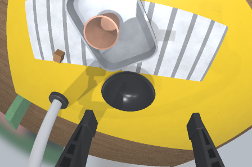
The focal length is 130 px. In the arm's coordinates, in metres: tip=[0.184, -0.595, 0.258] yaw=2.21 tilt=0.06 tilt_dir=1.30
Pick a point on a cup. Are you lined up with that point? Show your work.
Cup: pixel (102, 31)
Where the gripper would land: (141, 26)
Error right in the image: about -0.091 m
Error up in the image: about -0.006 m
Image right, in the arm's axes = (cos(yaw), sin(yaw)) = (cos(2.21), sin(2.21)) = (-0.597, 0.803)
Image up, in the arm's axes = (-sin(yaw), cos(yaw)) = (-0.803, -0.597)
Move = error right * image right + error up * image up = -0.091 * (-0.597, 0.803) + (-0.006) * (-0.803, -0.597) = (0.059, -0.069) m
New position = tip + move = (0.184, -0.595) + (0.059, -0.069) = (0.243, -0.664) m
Length of the move = sqrt(0.059^2 + (-0.069)^2) = 0.091 m
Lined up (within 0.02 m)? 0.091 >= 0.02, so no
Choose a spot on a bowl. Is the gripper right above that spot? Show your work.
Bowl: pixel (128, 91)
Where the gripper would land: (141, 26)
Error right in the image: about -0.040 m
Error up in the image: about -0.215 m
Image right, in the arm's axes = (cos(yaw), sin(yaw)) = (cos(2.21), sin(2.21)) = (-0.597, 0.803)
Image up, in the arm's axes = (-sin(yaw), cos(yaw)) = (-0.803, -0.597)
Move = error right * image right + error up * image up = -0.040 * (-0.597, 0.803) + (-0.215) * (-0.803, -0.597) = (0.197, 0.096) m
New position = tip + move = (0.184, -0.595) + (0.197, 0.096) = (0.381, -0.499) m
Length of the move = sqrt(0.197^2 + 0.096^2) = 0.219 m
Lined up (within 0.02 m)? 0.219 >= 0.02, so no
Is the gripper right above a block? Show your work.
Block: pixel (58, 56)
Where the gripper would land: (141, 26)
Error right in the image: about -0.231 m
Error up in the image: about -0.064 m
Image right, in the arm's axes = (cos(yaw), sin(yaw)) = (cos(2.21), sin(2.21)) = (-0.597, 0.803)
Image up, in the arm's axes = (-sin(yaw), cos(yaw)) = (-0.803, -0.597)
Move = error right * image right + error up * image up = -0.231 * (-0.597, 0.803) + (-0.064) * (-0.803, -0.597) = (0.189, -0.147) m
New position = tip + move = (0.184, -0.595) + (0.189, -0.147) = (0.373, -0.742) m
Length of the move = sqrt(0.189^2 + (-0.147)^2) = 0.239 m
Lined up (within 0.02 m)? 0.239 >= 0.02, so no
